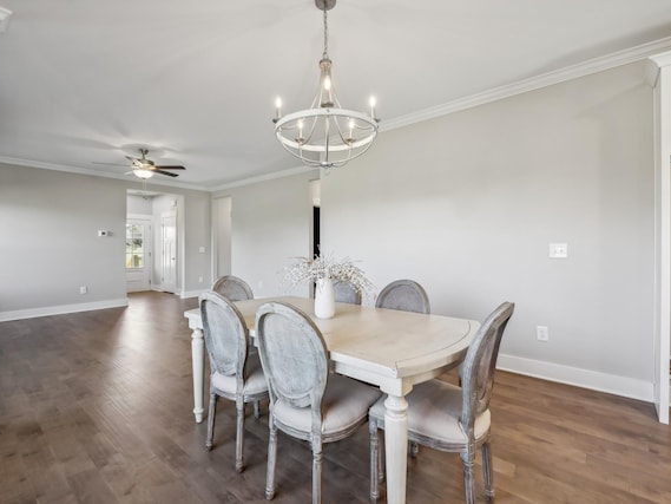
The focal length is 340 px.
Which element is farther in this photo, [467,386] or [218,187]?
[218,187]

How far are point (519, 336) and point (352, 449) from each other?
199cm

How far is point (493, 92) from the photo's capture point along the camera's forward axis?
322cm

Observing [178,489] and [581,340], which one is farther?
[581,340]

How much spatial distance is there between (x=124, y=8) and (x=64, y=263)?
5341mm

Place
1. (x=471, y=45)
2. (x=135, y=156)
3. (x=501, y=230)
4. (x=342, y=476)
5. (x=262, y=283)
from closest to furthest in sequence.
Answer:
(x=342, y=476) → (x=471, y=45) → (x=501, y=230) → (x=135, y=156) → (x=262, y=283)

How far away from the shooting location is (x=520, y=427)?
2.25 metres

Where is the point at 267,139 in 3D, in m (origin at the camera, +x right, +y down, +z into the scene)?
(-0.94, -1.52, 4.59)

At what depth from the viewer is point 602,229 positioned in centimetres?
278

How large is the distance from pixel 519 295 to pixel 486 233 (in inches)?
25.1

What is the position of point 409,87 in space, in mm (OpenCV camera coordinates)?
(673, -1501, 3148)

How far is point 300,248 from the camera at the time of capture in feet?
19.6

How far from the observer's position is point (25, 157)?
520 cm

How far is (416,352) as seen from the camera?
4.86 feet

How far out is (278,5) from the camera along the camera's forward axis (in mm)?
2036

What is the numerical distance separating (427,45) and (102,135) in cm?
407

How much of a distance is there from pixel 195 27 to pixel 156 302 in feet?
20.0

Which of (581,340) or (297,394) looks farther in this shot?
(581,340)

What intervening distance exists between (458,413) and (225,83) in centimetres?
307

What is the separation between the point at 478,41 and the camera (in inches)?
98.0

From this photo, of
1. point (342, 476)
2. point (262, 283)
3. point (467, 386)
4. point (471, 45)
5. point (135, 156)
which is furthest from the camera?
point (262, 283)

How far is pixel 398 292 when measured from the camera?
8.60 ft

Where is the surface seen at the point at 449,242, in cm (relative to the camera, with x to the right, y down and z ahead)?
(116, -10, 353)
